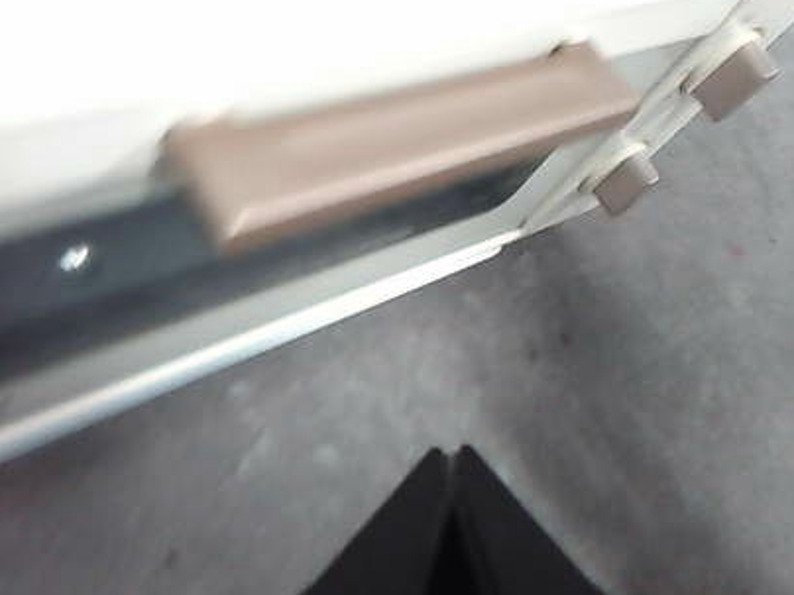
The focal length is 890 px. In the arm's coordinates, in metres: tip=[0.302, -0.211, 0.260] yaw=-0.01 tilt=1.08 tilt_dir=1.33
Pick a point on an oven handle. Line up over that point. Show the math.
Oven handle: pixel (397, 142)
Spot straight below the gripper: below the image
Error right in the image ≈ -0.001 m
Error up in the image ≈ 0.097 m
Image right, in the arm's axes = (cos(yaw), sin(yaw)) = (cos(-0.01), sin(-0.01)) = (1.000, -0.010)
Image up, in the arm's axes = (-sin(yaw), cos(yaw)) = (0.010, 1.000)
Move = error right · image right + error up · image up = -0.001 · (1.000, -0.010) + 0.097 · (0.010, 1.000) = (0.000, 0.097) m
Target = tip + move = (0.302, -0.211) + (0.000, 0.097) = (0.302, -0.114) m
Distance to move = √(0.000² + 0.097²) = 0.097 m
Lined up to begin with (within 0.02 m)? 0.097 ≥ 0.02, so no
